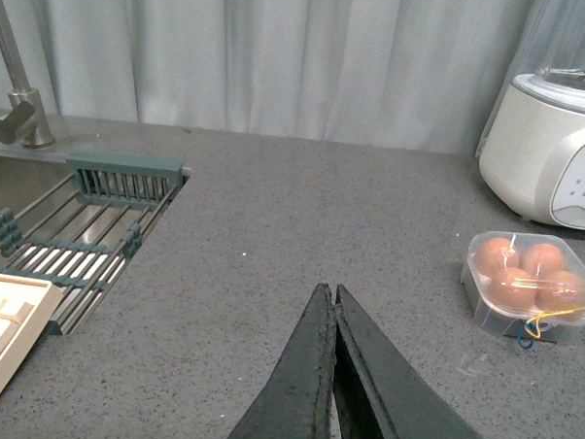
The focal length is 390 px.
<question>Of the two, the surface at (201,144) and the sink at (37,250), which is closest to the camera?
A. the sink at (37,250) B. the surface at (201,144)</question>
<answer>A. the sink at (37,250)</answer>
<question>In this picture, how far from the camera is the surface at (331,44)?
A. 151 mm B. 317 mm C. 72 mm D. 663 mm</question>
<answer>D. 663 mm</answer>
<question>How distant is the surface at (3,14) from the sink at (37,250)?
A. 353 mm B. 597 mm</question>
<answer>A. 353 mm</answer>
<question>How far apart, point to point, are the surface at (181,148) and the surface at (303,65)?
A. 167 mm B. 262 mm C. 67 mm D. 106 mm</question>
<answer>B. 262 mm</answer>
